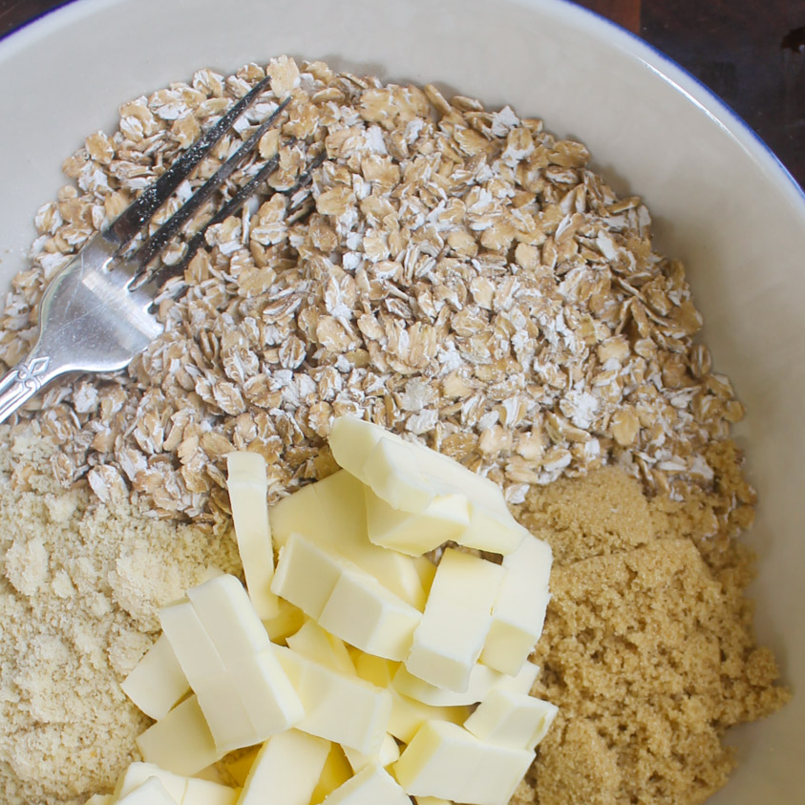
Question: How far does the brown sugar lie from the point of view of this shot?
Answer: 11.4in.

